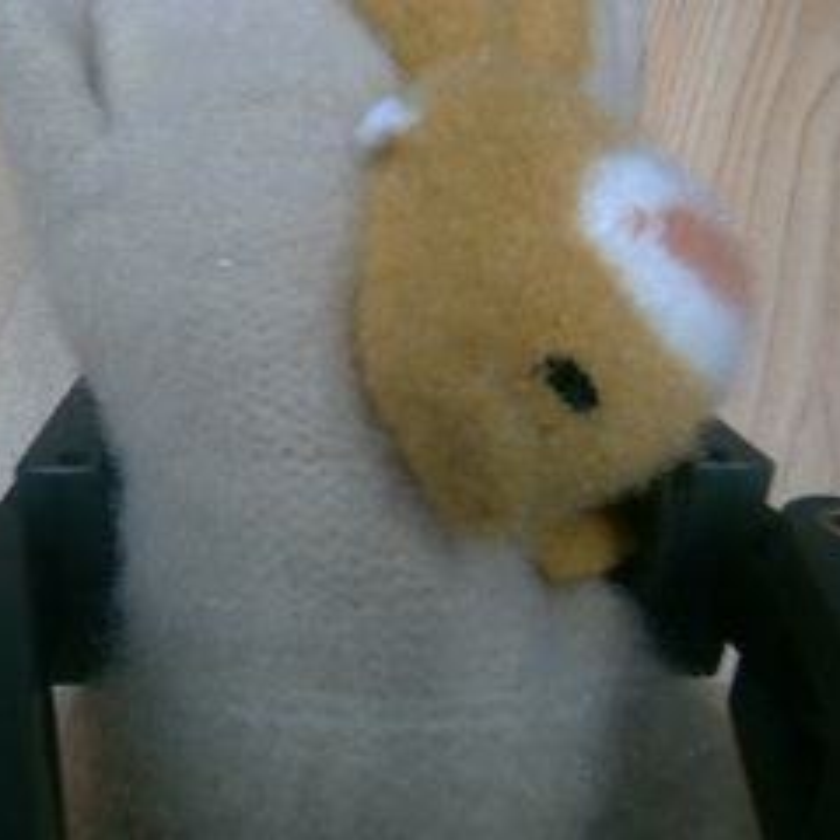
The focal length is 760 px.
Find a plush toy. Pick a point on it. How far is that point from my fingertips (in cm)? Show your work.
Where the fingertips would meet: pixel (345, 387), depth ≈ 10.8 cm
Plush toy: pixel (551, 309), depth ≈ 7.2 cm
Forward = object depth - fingertip depth = 7.2 - 10.8 = -3.6 cm
Right of the fingertips ≈ 1.8 cm
Down from the fingertips ≈ -0.6 cm
Straight-line distance = sqrt(forward^2 + right^2 + down^2) = sqrt((-3.6)^2 + 1.8^2 + (-0.6)^2) = 4.1 cm
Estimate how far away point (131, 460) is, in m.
0.082
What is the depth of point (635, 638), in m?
0.083
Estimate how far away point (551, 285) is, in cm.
7.2
